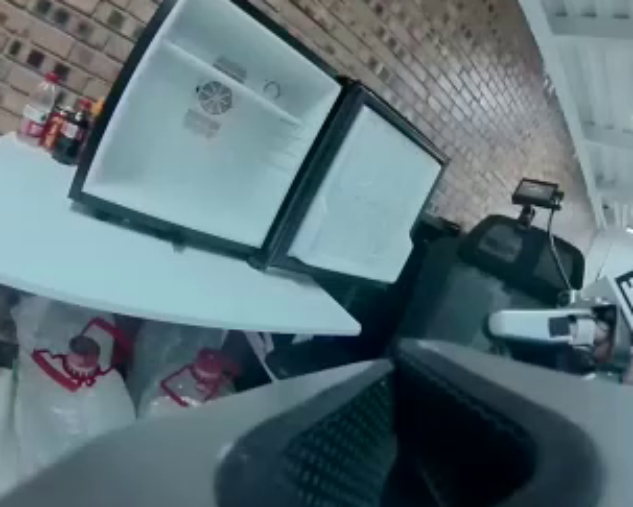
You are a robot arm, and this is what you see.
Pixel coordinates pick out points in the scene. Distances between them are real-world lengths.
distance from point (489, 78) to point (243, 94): 1381 millimeters.
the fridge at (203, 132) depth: 732 millimeters.
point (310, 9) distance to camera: 817 millimeters.
